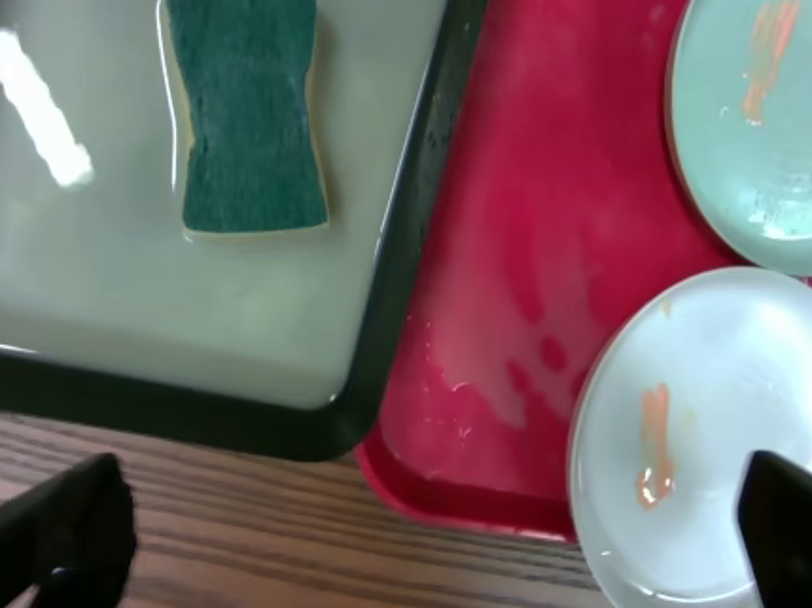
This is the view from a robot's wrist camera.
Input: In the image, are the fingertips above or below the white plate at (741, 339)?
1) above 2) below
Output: 2
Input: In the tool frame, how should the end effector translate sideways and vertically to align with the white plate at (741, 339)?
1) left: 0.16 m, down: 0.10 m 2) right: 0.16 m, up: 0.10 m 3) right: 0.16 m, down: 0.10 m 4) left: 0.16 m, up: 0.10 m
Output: 3
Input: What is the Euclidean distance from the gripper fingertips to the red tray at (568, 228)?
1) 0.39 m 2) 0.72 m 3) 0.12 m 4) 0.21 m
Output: 4
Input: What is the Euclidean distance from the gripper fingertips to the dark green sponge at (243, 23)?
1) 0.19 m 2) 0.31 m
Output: 1
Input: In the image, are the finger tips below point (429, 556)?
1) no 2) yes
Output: 1
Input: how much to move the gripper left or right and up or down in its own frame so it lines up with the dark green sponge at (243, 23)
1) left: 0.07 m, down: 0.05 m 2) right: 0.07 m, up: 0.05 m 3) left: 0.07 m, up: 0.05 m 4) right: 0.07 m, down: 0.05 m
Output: 3
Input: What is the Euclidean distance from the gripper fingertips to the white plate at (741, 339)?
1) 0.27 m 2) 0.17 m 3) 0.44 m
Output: 1
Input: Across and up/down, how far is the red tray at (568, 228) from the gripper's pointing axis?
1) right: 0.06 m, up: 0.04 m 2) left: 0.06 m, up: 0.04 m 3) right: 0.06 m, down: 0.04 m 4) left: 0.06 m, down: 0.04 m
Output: 3
